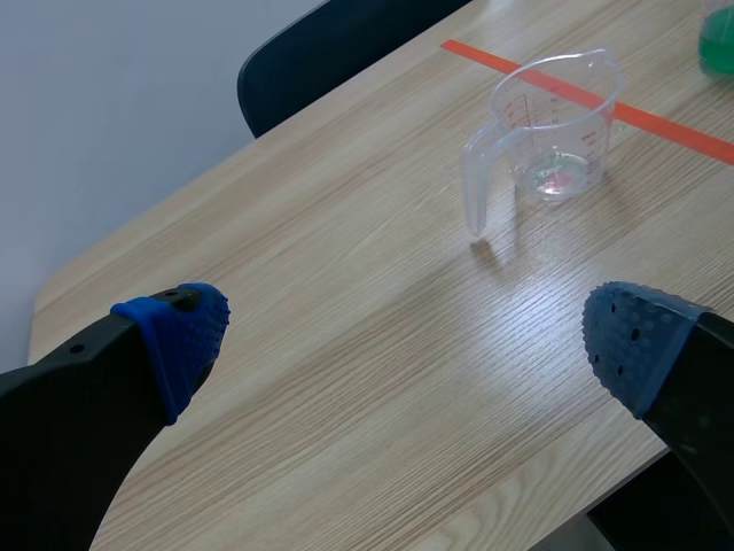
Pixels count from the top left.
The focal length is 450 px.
The vector from the surface at (115,218) to the surface at (130,115) has a length of 0.20 m.
The distance between the lens and the surface at (130,115) is 0.78 m.
For the surface at (115,218) versus the surface at (330,421), the deeper object is the surface at (115,218).
From the surface at (219,167) to the surface at (258,525) it is 0.49 m.
Along the camera's viewing axis, the surface at (219,167) is 0.63 m out.
